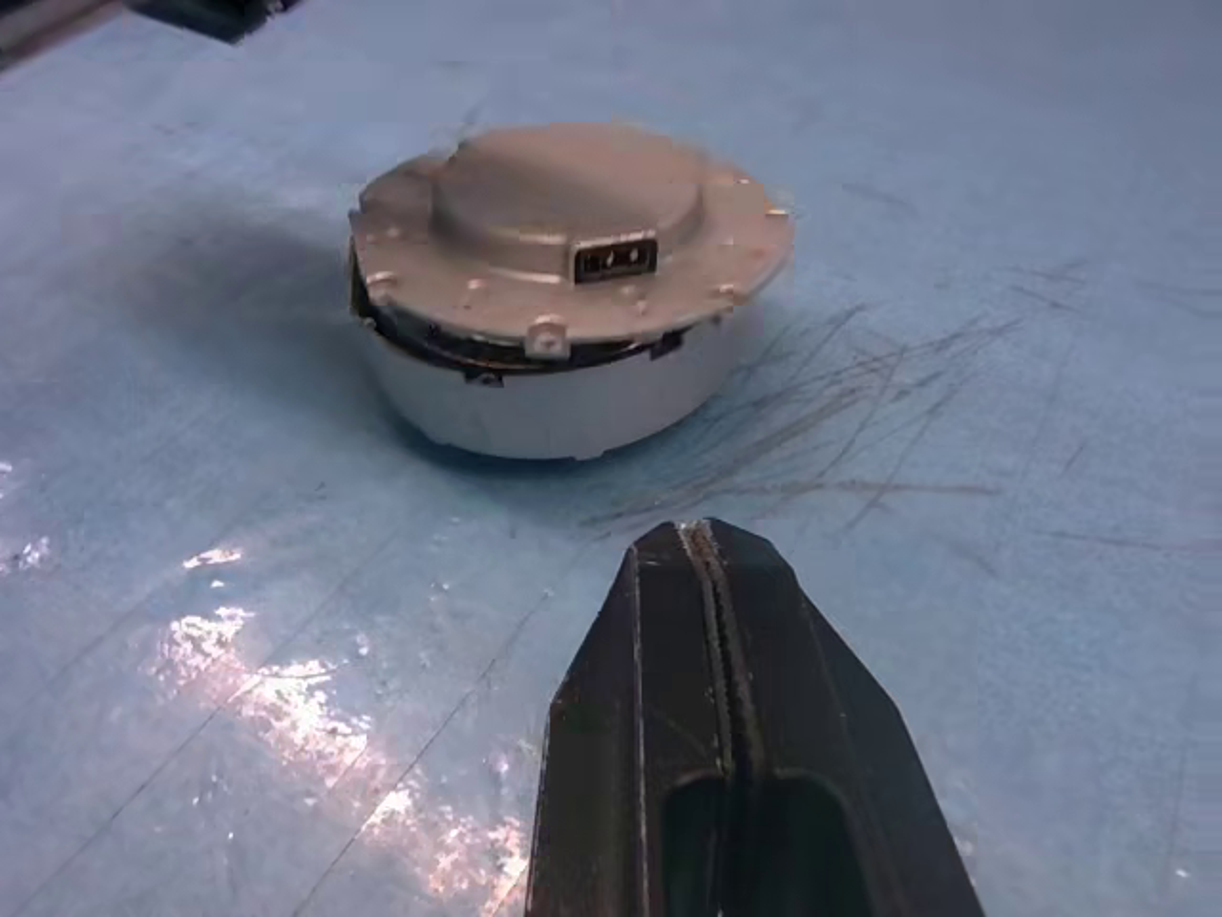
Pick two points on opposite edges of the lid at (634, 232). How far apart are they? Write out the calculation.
Actual size ≈ 8.7 cm
Opposite edges: (356, 259), (788, 218)
Apparent size = √((788 - 356)² + (259 - 218)²) = 434 px
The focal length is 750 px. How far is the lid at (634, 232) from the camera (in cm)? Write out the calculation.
Distance from the camera = focal length · actual size / apparent size = 750 · 8.7 / 434 = 15.0 cm
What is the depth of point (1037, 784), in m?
0.128
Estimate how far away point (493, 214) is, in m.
0.153
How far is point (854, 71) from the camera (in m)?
0.315
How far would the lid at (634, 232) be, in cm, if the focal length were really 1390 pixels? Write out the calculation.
Distance from the camera = focal length · actual size / apparent size = 1390 · 8.7 / 434 = 27.9 cm
